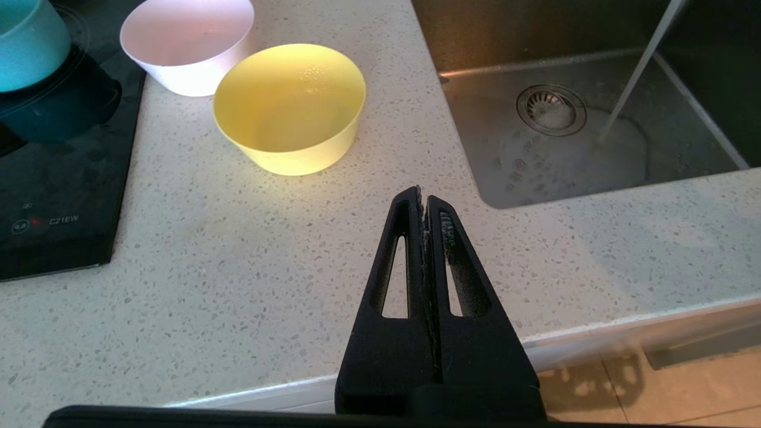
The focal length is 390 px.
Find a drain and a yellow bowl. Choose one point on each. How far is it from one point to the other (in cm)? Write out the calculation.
Drain: pixel (550, 107), depth ≈ 66.3 cm
Yellow bowl: pixel (289, 98), depth ≈ 35.3 cm
Difference across the image ≈ 37.6 cm
Depth difference = 66.3 − 35.3 = 31.0 cm
Straight-line distance = √(difference across the image² + depth difference²) = √(37.6² + 31.0²) = 48.7 cm
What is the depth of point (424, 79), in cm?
38.1
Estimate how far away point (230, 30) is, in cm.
38.7
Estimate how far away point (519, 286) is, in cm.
26.9
